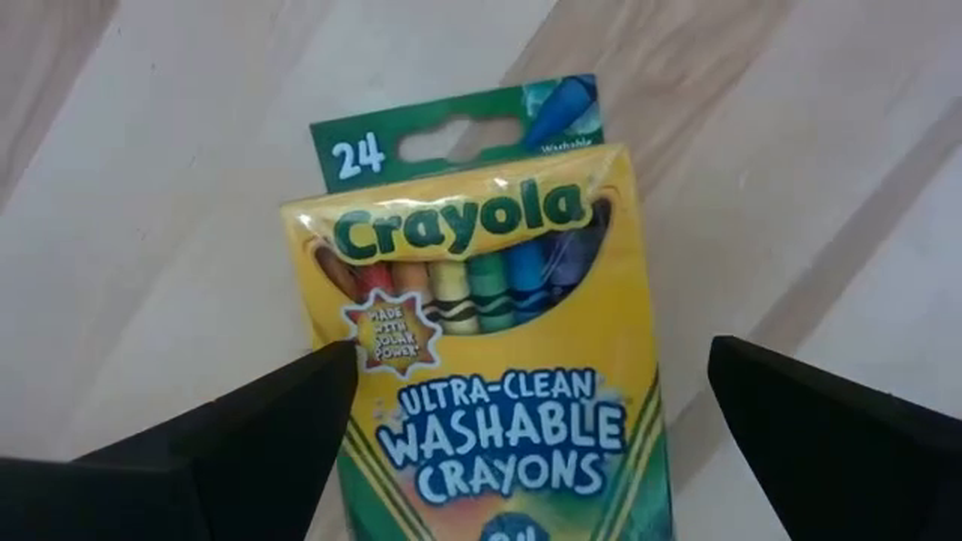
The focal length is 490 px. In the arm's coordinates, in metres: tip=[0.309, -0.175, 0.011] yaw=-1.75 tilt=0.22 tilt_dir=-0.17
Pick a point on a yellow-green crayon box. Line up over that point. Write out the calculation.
Yellow-green crayon box: at (489, 302)
Where the gripper would land: (530, 360)
Error right in the image ≈ -0.009 m
Error up in the image ≈ 0.016 m
Image right, in the arm's axes = (cos(yaw), sin(yaw)) = (cos(-1.75), sin(-1.75)) = (-0.178, -0.984)
Image up, in the arm's axes = (-sin(yaw), cos(yaw)) = (0.984, -0.178)
Move = error right * image right + error up * image up = -0.009 * (-0.178, -0.984) + 0.016 * (0.984, -0.178) = (0.017, 0.006) m
New position = tip + move = (0.309, -0.175) + (0.017, 0.006) = (0.326, -0.169) m
Length of the move = sqrt(0.017^2 + 0.006^2) = 0.018 m
Lined up already (within 0.02 m)? 0.018 < 0.02, so yes
